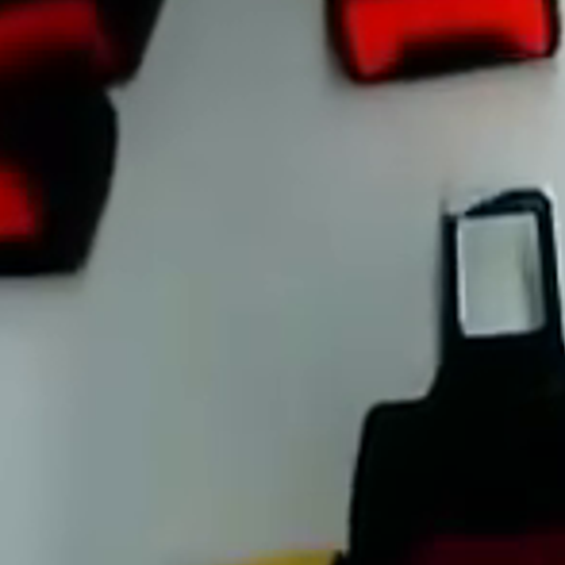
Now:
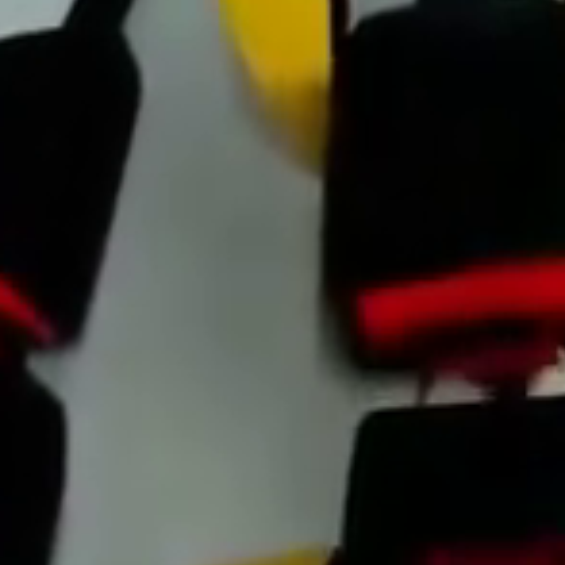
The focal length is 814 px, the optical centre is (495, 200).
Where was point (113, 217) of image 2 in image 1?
out of view
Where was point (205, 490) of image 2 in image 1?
[231, 165]
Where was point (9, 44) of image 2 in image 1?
out of view
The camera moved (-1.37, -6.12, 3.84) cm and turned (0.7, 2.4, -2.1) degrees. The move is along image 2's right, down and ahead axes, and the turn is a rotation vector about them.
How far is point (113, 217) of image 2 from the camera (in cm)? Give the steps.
Same point in image 1: out of view, so can't triangulate
Depth by eye ≈ 16.9 cm
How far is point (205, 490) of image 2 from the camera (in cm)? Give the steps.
Same point in image 1: (231, 165)
Lens distortion: too large to triangulate
Depth by eye ≈ 13.6 cm
